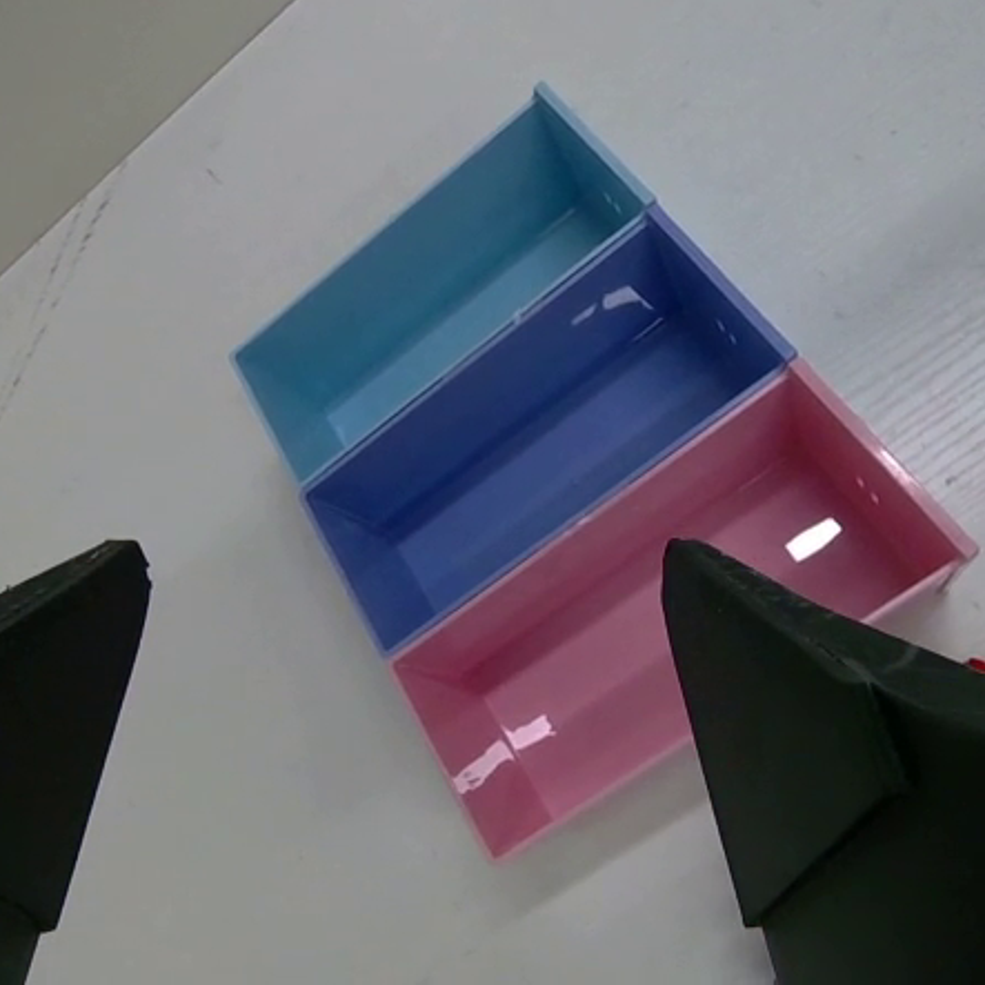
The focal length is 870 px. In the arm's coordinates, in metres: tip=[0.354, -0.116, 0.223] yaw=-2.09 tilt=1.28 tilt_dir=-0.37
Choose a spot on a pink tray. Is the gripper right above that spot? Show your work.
Pink tray: pixel (545, 694)
Spot straight below the gripper: (656, 677)
Error right in the picture ≈ -0.043 m
Error up in the picture ≈ -0.004 m
Picture right, in the arm's axes = (cos(yaw), sin(yaw)) = (cos(-2.09), sin(-2.09)) = (-0.496, -0.868)
Picture up, in the arm's axes = (-sin(yaw), cos(yaw)) = (0.868, -0.496)
Move = error right × picture right + error up × picture up = -0.043 × (-0.496, -0.868) + (-0.004) × (0.868, -0.496) = (0.018, 0.039) m
Goal = tip + move = (0.354, -0.116) + (0.018, 0.039) = (0.372, -0.077) m
Length of the move = √(0.018² + 0.039²) = 0.043 m
Lined up (within 0.02 m)? 0.043 ≥ 0.02, so no
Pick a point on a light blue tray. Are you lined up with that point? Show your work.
Light blue tray: pixel (541, 196)
Spot straight below the gripper: (656, 677)
Error right in the picture ≈ -0.023 m
Error up in the picture ≈ 0.200 m
Picture right, in the arm's axes = (cos(yaw), sin(yaw)) = (cos(-2.09), sin(-2.09)) = (-0.496, -0.868)
Picture up, in the arm's axes = (-sin(yaw), cos(yaw)) = (0.868, -0.496)
Move = error right × picture right + error up × picture up = -0.023 × (-0.496, -0.868) + 0.200 × (0.868, -0.496) = (0.185, -0.079) m
Goal = tip + move = (0.354, -0.116) + (0.185, -0.079) = (0.539, -0.195) m
Length of the move = √(0.185² + (-0.079)²) = 0.201 m
Lined up (within 0.02 m)? 0.201 ≥ 0.02, so no
